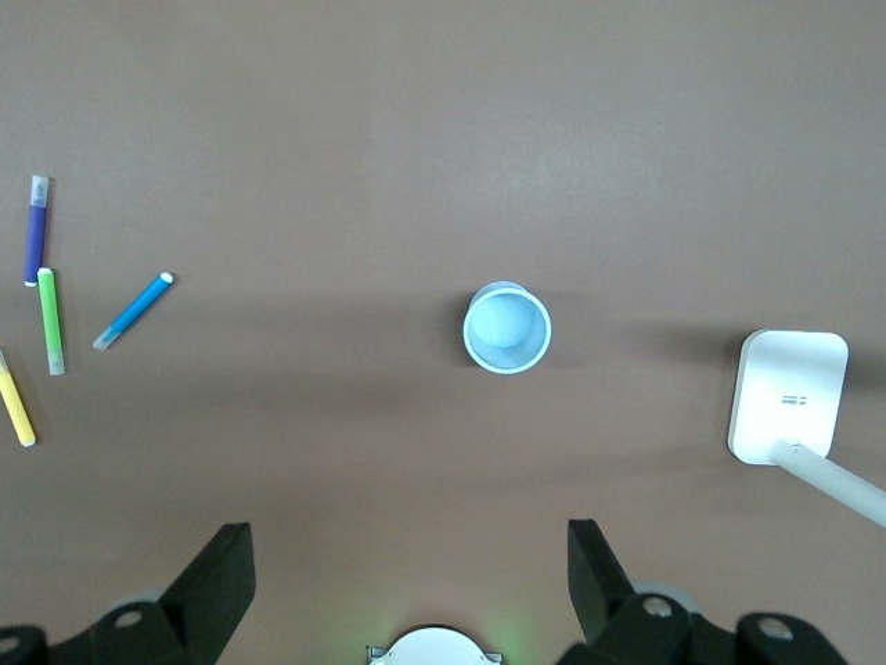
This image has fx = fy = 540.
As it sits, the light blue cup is 9.5 centimeters tall.
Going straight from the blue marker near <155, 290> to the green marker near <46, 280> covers 13.1 centimeters.
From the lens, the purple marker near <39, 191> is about 62.2 centimeters away.
